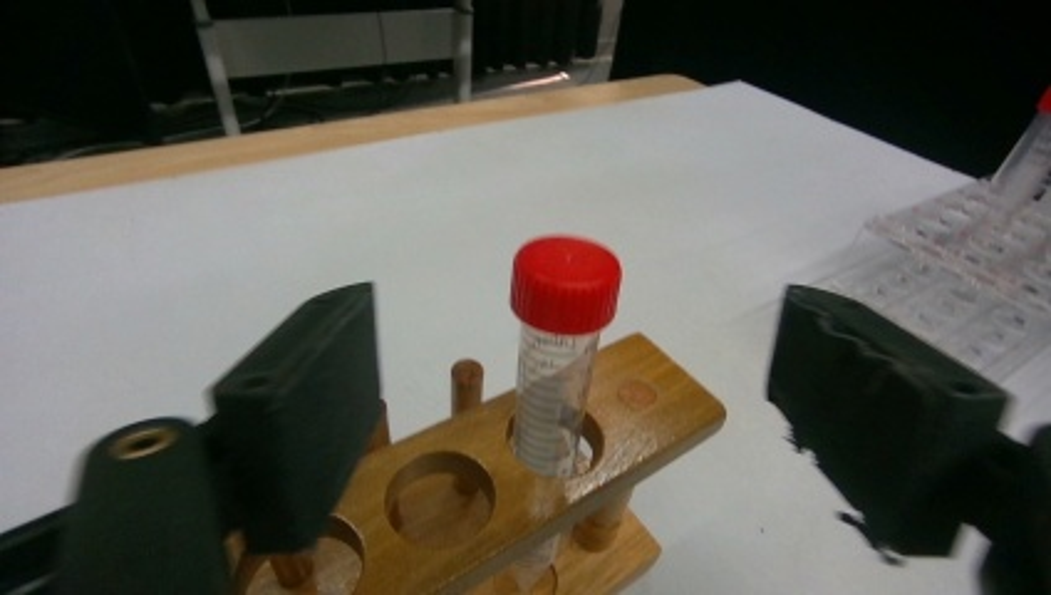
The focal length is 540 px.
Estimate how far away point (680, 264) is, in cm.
34.0
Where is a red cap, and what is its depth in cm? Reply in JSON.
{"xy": [566, 268], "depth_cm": 10.0}
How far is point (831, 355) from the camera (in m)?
0.08
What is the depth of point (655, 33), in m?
1.41
